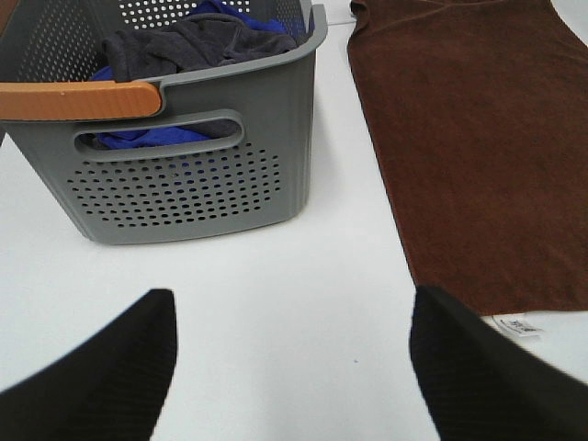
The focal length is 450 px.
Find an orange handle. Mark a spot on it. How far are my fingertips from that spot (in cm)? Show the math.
Where the fingertips would meet: pixel (291, 319), depth ≈ 12.1 cm
Orange handle: pixel (77, 98), depth ≈ 28.5 cm
Forward = object depth - fingertip depth = 28.5 - 12.1 = 16.4 cm
Right of the fingertips ≈ -13.4 cm
Down from the fingertips ≈ -9.5 cm
Distance = sqrt(forward^2 + right^2 + down^2) = sqrt(16.4^2 + (-13.4)^2 + (-9.5)^2) = 23.2 cm
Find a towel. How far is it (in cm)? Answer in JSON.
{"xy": [477, 147], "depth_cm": 51.3}
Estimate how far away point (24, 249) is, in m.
0.440
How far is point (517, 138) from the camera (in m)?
0.522
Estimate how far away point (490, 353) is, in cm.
8.4
